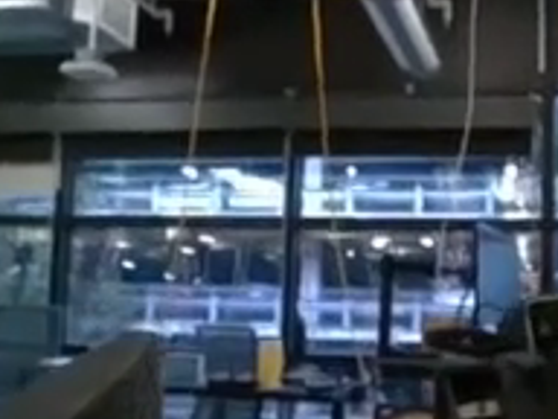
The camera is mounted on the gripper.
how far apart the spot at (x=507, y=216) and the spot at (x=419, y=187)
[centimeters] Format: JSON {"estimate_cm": 49}
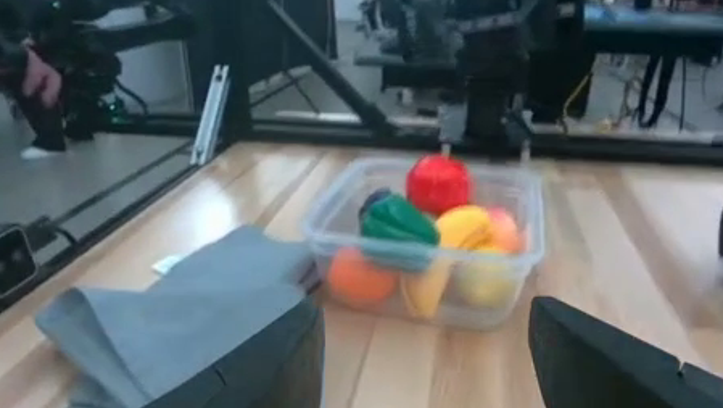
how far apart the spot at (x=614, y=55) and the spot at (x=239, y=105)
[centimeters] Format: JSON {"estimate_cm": 77}
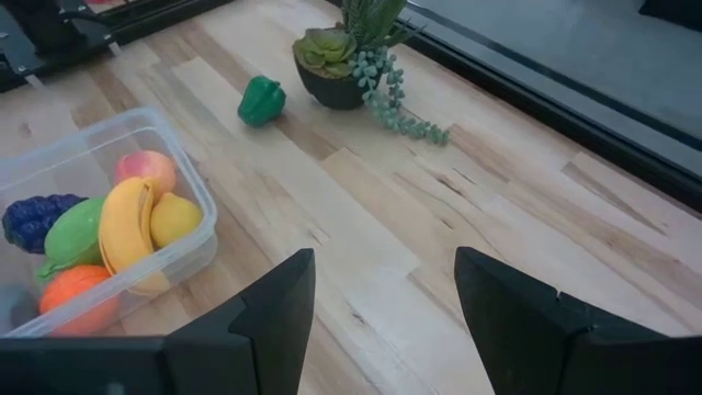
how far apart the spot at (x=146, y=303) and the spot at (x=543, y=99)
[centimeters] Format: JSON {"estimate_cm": 45}
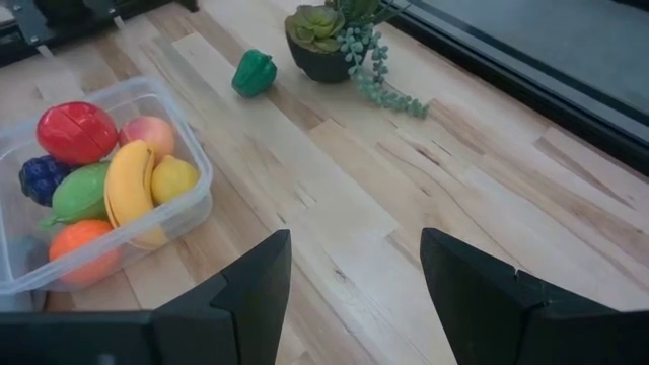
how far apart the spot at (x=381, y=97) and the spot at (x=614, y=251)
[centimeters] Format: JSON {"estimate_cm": 27}
